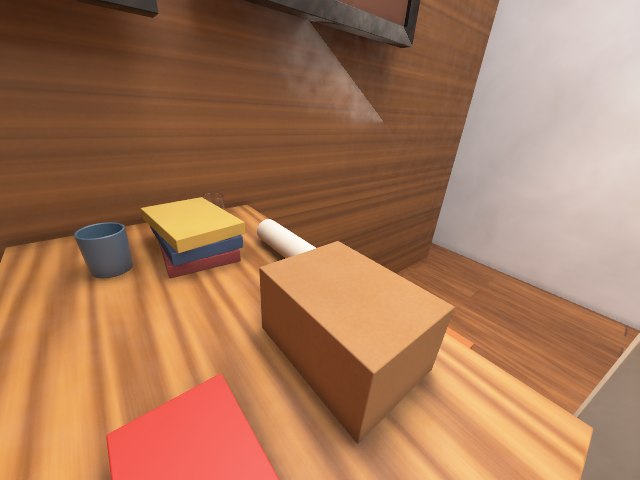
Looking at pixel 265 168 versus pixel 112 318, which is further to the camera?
pixel 265 168

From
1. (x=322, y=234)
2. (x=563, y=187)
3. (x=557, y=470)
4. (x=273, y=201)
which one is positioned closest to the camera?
(x=557, y=470)

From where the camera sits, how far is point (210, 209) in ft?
2.188

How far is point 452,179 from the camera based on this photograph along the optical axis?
7.158ft

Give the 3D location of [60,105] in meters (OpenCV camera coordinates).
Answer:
(-0.567, -0.294, 0.588)

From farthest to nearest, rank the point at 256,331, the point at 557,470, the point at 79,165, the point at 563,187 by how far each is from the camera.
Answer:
1. the point at 563,187
2. the point at 79,165
3. the point at 256,331
4. the point at 557,470

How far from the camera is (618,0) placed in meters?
1.346

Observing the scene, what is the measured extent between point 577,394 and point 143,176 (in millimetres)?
1872

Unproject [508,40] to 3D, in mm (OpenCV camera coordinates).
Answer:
(1195, -1265, 1707)

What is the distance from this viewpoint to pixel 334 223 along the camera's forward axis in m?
1.315

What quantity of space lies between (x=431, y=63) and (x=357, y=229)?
88.9cm

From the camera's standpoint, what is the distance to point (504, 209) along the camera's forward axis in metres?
1.950

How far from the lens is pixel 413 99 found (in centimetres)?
133.7

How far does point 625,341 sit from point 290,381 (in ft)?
6.857

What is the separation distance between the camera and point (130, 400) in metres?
0.330

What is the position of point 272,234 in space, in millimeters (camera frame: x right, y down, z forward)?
(-116, -13, 657)

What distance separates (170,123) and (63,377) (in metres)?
0.627

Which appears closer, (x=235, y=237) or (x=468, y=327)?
(x=235, y=237)

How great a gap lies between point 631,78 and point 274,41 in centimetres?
182.9

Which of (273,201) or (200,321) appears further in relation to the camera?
(273,201)

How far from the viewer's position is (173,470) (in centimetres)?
23.1

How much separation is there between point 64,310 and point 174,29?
67.3 centimetres

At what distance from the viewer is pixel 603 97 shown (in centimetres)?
146.1
